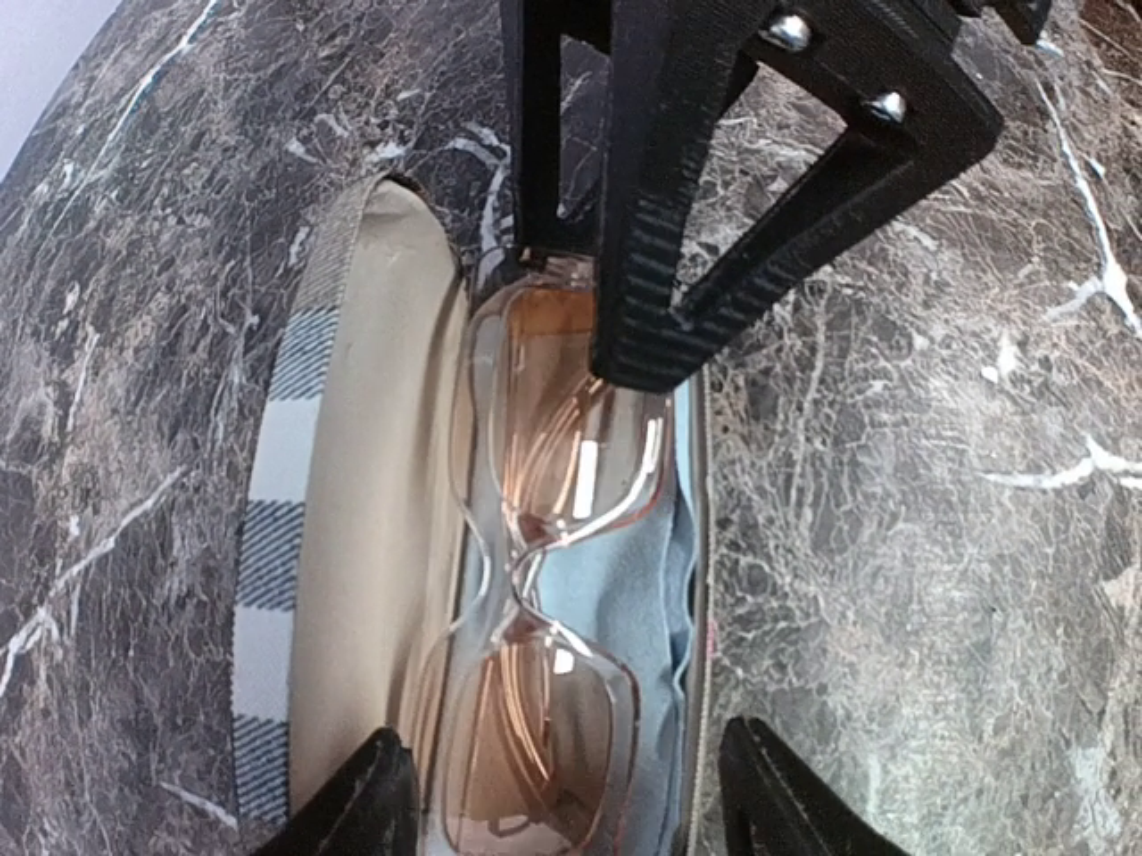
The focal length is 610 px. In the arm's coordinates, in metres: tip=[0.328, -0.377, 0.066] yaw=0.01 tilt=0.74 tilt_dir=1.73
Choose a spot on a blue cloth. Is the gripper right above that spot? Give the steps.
Blue cloth: pixel (675, 589)
Spot straight below the gripper: (583, 735)
Gap right in the image ~ 0.019 m
Gap up in the image ~ 0.029 m
Image right, in the arm's axes = (cos(yaw), sin(yaw)) = (cos(0.01), sin(0.01)) = (1.000, 0.010)
Image up, in the arm's axes = (-sin(yaw), cos(yaw)) = (-0.010, 1.000)
Move = gap right * image right + gap up * image up = 0.019 * (1.000, 0.010) + 0.029 * (-0.010, 1.000) = (0.019, 0.029) m
Goal = tip + move = (0.328, -0.377) + (0.019, 0.029) = (0.347, -0.348) m
Distance to move = sqrt(0.019**2 + 0.029**2) = 0.035 m
Lined up (within 0.02 m)? 0.035 >= 0.02, so no
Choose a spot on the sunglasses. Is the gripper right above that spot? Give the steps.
Sunglasses: pixel (554, 535)
Spot straight below the gripper: (583, 735)
Gap right in the image ~ -0.005 m
Gap up in the image ~ 0.040 m
Image right, in the arm's axes = (cos(yaw), sin(yaw)) = (cos(0.01), sin(0.01)) = (1.000, 0.010)
Image up, in the arm's axes = (-sin(yaw), cos(yaw)) = (-0.010, 1.000)
Move = gap right * image right + gap up * image up = -0.005 * (1.000, 0.010) + 0.040 * (-0.010, 1.000) = (-0.005, 0.040) m
Goal = tip + move = (0.328, -0.377) + (-0.005, 0.040) = (0.323, -0.337) m
Distance to move = sqrt((-0.005)**2 + 0.040**2) = 0.040 m
Lined up (within 0.02 m)? 0.040 >= 0.02, so no
